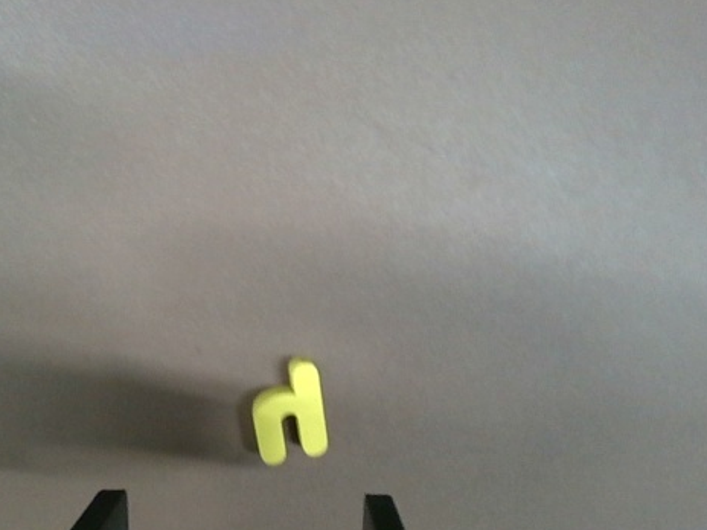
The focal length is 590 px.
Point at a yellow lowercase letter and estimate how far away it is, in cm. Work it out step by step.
Position in the image: (293, 411)
Opposite edges: (251, 417), (324, 407)
Apparent size = √((324 - 251)² + (417 - 407)²) = 74 px
True size ≈ 2.4 cm
Depth = focal length × true size / apparent size = 590 × 2.4 / 74 = 19.1 cm
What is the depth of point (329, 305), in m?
0.19
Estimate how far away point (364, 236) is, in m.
0.19
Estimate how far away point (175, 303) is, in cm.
18.6
